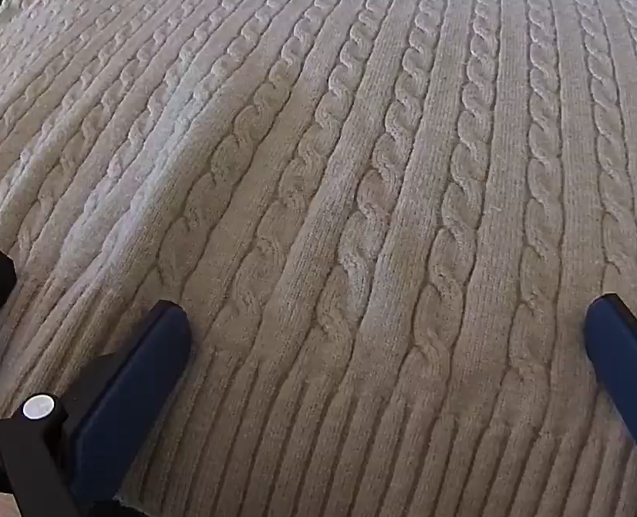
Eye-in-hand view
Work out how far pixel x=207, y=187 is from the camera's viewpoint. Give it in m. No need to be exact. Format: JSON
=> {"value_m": 0.15}
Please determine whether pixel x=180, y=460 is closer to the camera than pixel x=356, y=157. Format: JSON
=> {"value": true}
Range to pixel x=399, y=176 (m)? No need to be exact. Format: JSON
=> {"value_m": 0.14}
